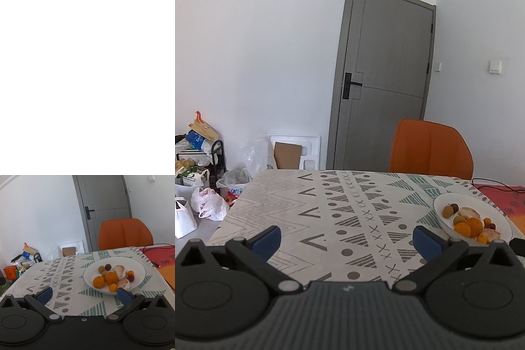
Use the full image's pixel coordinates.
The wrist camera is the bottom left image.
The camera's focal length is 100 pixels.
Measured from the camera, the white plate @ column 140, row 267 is 308 millimeters away.
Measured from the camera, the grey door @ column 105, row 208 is 1519 millimeters away.
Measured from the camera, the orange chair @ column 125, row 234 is 802 millimeters away.
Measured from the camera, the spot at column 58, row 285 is 365 millimeters away.
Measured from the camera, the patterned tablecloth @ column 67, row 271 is 440 millimeters away.
